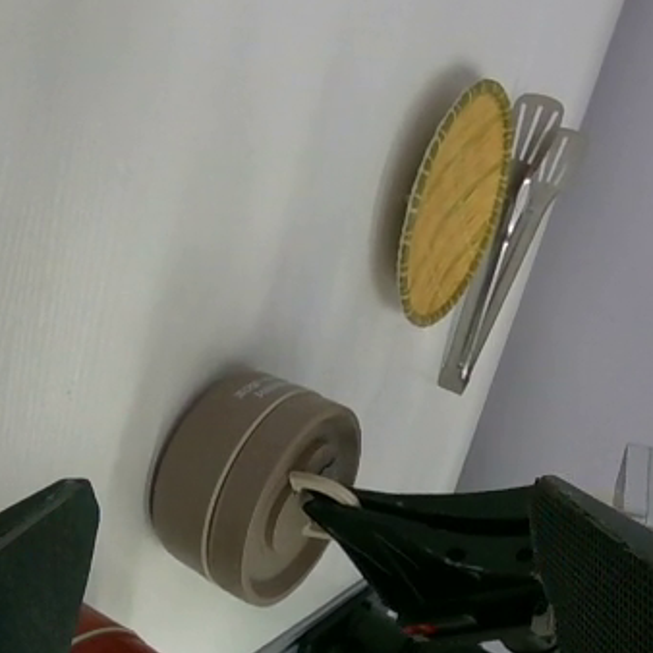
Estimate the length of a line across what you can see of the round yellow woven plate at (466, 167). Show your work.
Real size ≈ 17.7 cm
Edge pixels: (417, 325), (492, 81)
Size in the image = √((492 - 417)² + (325 - 81)²) = 255 px
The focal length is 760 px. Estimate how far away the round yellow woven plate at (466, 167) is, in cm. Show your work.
Distance = focal length × real size / size in the image = 760 × 17.7 / 255 = 52.8 cm
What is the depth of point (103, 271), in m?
0.300
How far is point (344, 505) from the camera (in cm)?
38.8
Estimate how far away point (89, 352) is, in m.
0.311
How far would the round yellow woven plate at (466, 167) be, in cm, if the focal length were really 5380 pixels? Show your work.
Distance = focal length × real size / size in the image = 5380 × 17.7 / 255 = 373.4 cm
